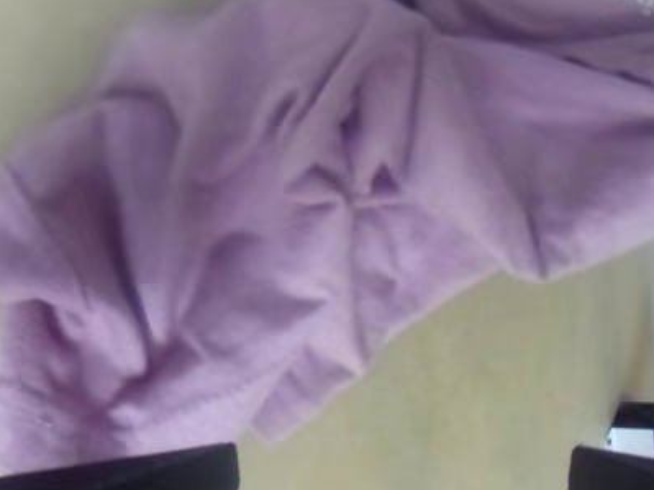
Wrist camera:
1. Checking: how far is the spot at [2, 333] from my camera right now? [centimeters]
Roughly 13.2 cm from the viewpoint.
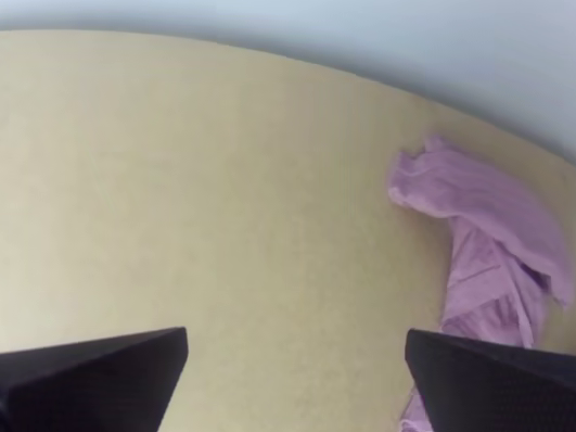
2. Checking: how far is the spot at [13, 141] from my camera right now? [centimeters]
Roughly 23.0 cm from the viewpoint.
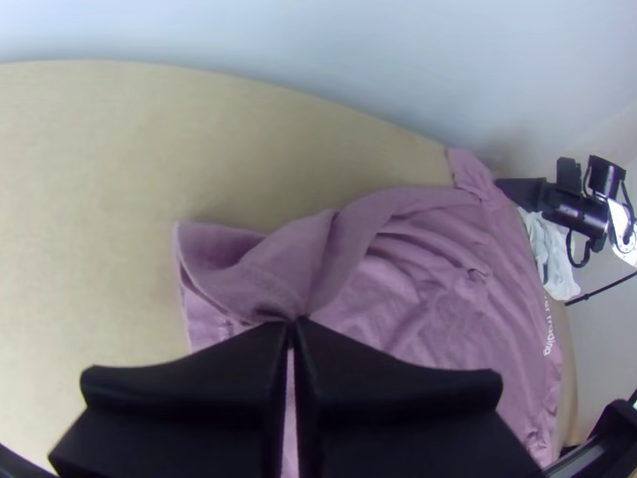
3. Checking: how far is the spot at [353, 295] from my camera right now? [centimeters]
Roughly 21.0 cm from the viewpoint.
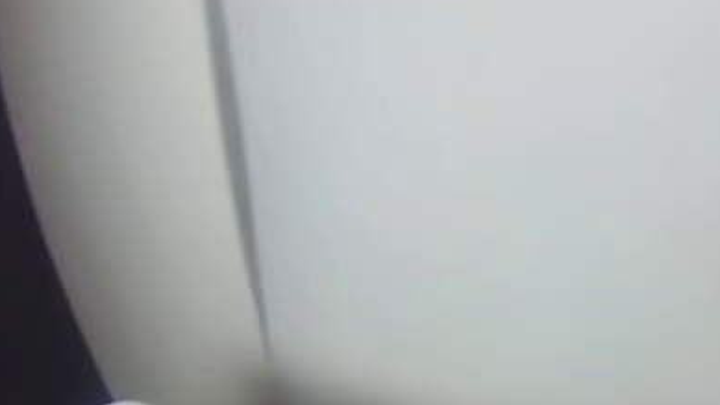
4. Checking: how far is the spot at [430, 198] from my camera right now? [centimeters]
Roughly 51.4 cm from the viewpoint.
